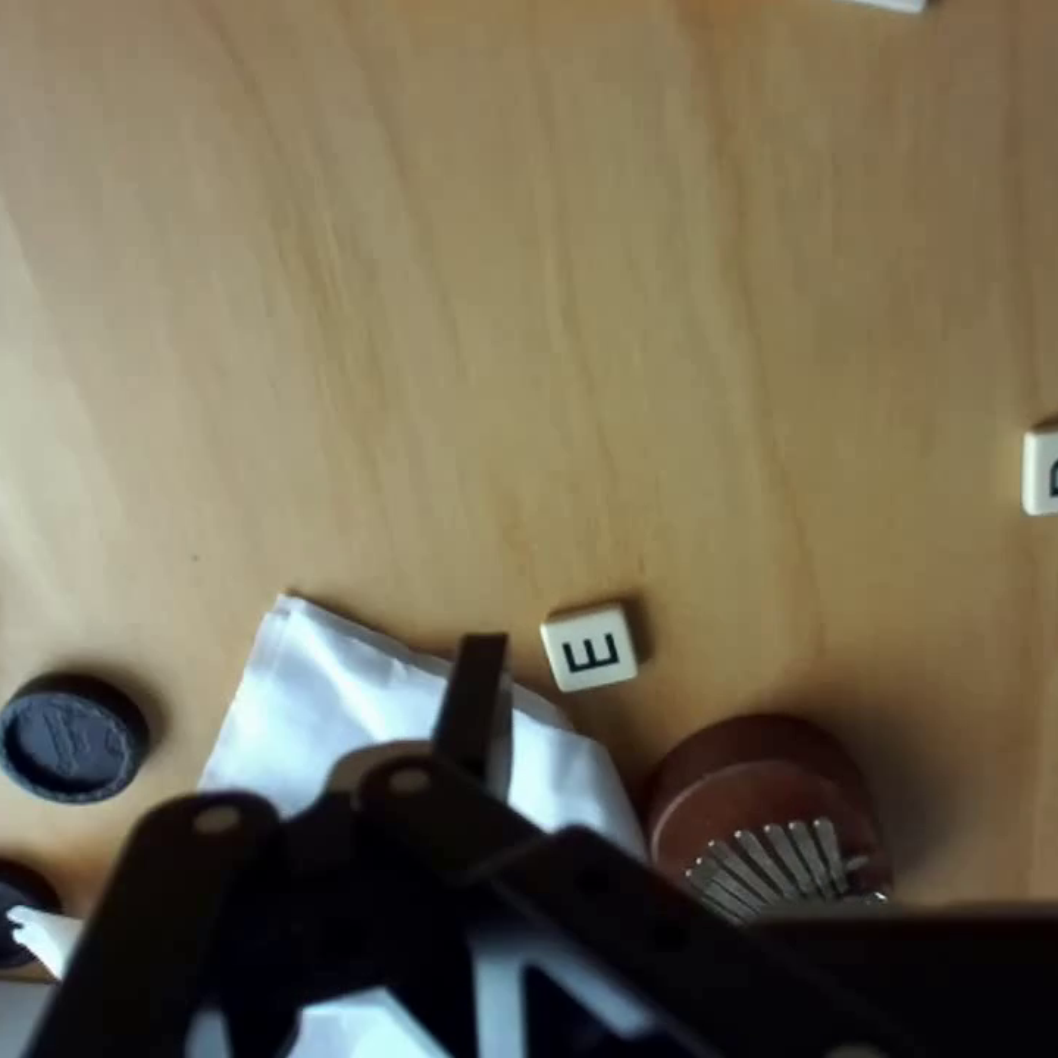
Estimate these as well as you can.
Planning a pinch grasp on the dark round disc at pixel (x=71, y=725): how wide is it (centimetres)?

~3.1 centimetres.

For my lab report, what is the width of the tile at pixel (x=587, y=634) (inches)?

~0.7 inches.

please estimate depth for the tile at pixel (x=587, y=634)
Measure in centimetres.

~23.4 centimetres.

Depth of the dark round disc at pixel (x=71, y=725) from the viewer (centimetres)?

~23.8 centimetres.

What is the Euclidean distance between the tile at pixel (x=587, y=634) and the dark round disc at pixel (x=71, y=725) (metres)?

~0.116 metres.

